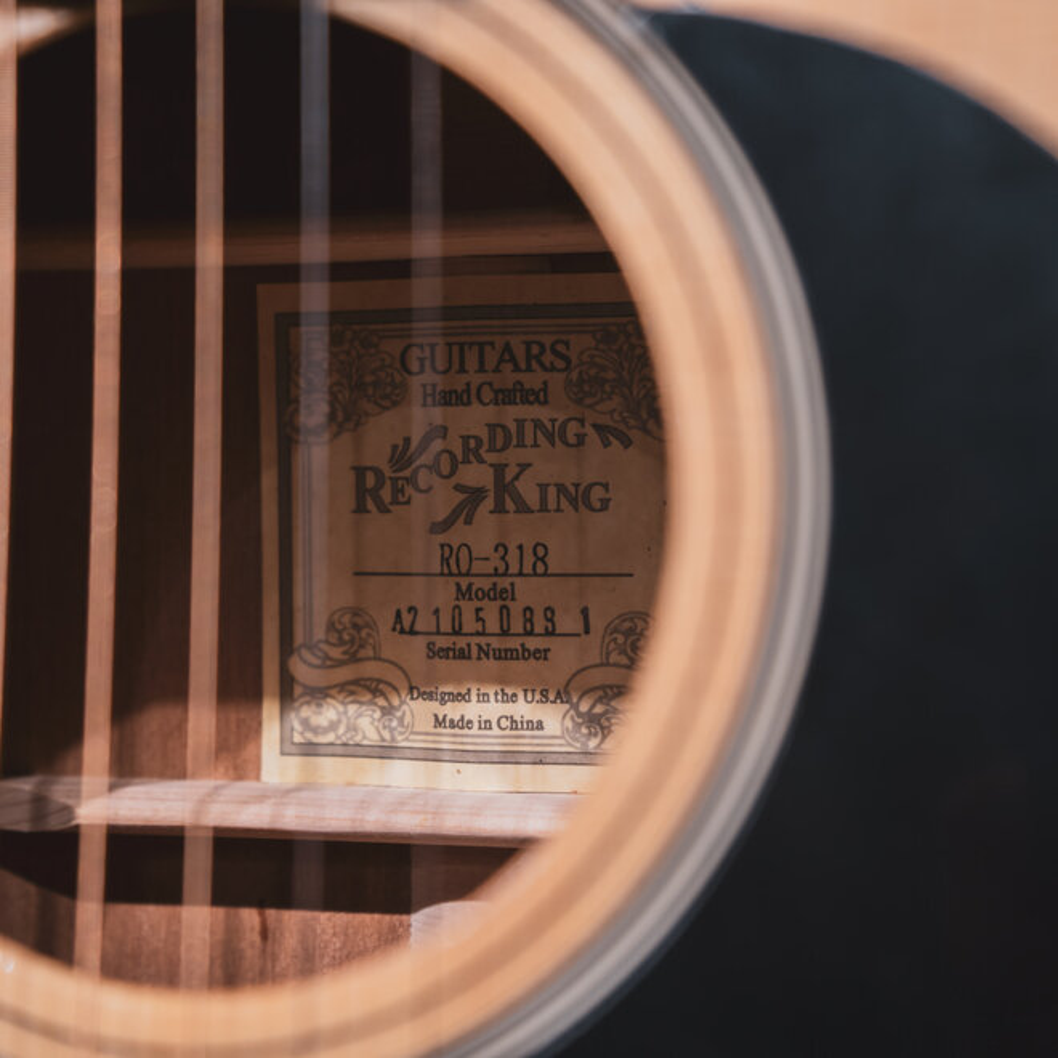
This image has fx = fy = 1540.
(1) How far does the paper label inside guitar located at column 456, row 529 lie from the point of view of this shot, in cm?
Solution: 19.8cm
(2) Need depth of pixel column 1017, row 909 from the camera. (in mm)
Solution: 134mm
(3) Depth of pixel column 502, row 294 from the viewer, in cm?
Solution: 19.6cm
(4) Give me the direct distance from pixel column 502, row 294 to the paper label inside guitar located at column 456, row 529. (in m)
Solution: 0.031m
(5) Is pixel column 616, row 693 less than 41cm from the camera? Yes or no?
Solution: yes
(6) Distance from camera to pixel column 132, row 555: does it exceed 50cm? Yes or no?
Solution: no
